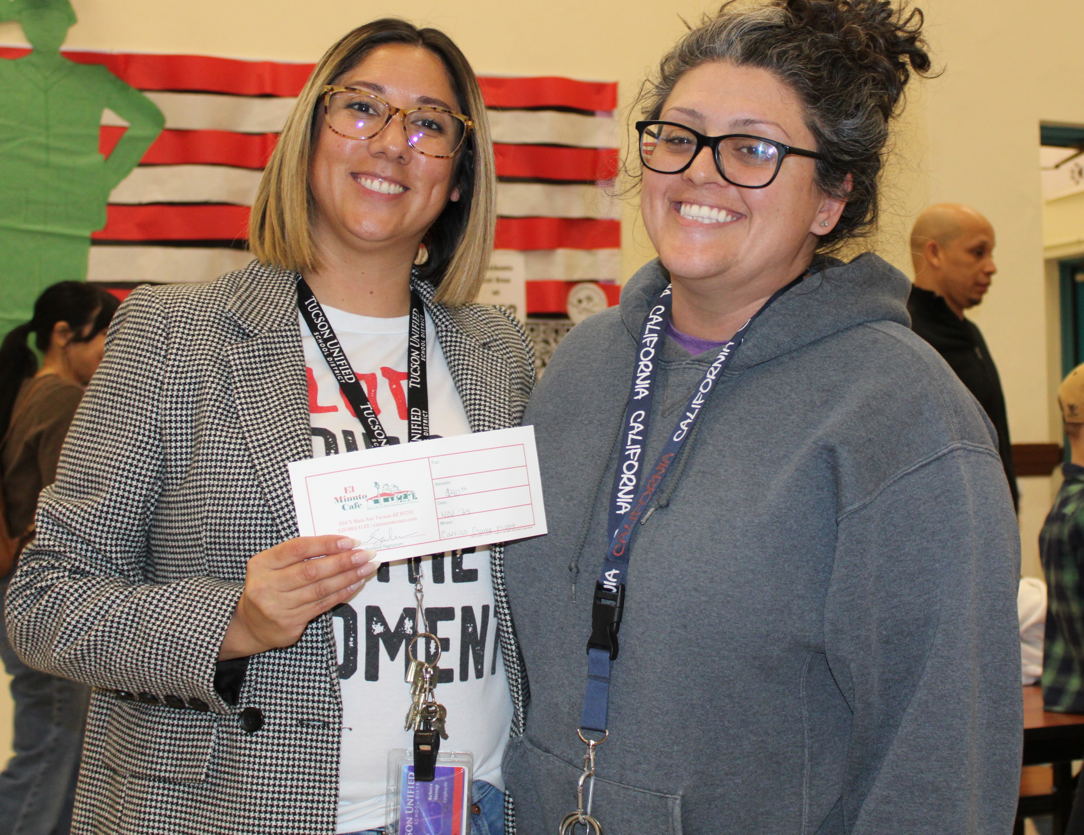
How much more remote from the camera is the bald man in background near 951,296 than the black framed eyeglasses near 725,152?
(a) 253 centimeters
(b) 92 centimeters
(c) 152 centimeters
c
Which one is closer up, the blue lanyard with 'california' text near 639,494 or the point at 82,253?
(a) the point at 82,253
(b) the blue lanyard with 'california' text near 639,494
b
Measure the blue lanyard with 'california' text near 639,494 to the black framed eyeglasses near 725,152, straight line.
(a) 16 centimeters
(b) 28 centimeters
b
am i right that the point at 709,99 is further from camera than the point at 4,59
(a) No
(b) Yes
a
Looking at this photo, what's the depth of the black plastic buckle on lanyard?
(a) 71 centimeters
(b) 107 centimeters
b
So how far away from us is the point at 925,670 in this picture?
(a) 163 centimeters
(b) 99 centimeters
b
